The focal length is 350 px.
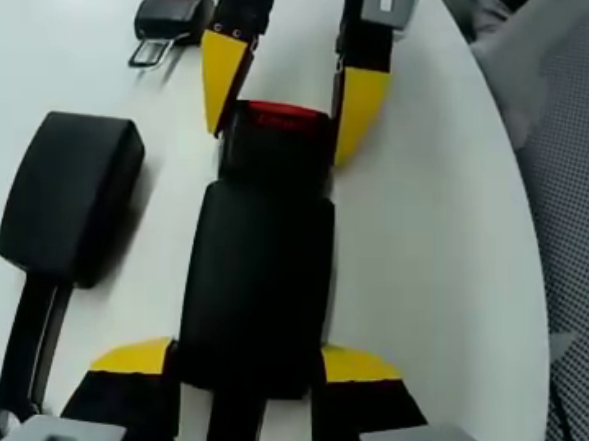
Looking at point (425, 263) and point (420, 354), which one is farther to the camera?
point (425, 263)

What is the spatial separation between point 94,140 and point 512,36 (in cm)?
35.3

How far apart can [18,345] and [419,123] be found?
0.25 meters

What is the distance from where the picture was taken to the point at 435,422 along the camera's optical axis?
13.3 cm

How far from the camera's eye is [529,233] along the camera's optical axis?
0.19 metres

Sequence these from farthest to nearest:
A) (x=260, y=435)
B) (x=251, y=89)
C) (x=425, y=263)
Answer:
(x=251, y=89) > (x=425, y=263) > (x=260, y=435)

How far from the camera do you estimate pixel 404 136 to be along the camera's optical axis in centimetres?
20.4

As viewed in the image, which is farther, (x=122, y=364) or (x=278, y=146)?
(x=278, y=146)

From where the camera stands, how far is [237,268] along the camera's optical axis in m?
0.11

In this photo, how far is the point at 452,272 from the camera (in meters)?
0.17

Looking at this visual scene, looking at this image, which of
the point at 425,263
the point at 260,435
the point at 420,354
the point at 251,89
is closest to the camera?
the point at 260,435

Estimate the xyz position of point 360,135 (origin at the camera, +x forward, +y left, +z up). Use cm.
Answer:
(16.5, -3.3, 4.1)

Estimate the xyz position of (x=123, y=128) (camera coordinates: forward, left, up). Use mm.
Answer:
(132, 73, 39)

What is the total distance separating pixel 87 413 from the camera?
0.197 ft

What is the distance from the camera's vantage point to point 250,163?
150 millimetres

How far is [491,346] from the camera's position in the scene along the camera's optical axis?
15.4 centimetres

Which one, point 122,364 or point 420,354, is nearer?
point 122,364

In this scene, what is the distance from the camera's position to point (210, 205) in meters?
0.12

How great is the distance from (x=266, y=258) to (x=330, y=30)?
21.1 centimetres

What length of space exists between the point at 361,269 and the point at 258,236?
64mm

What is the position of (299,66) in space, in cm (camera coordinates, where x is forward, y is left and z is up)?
(21.5, -0.6, 10.2)

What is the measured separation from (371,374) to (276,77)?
0.18m

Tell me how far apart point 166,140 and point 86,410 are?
0.14m
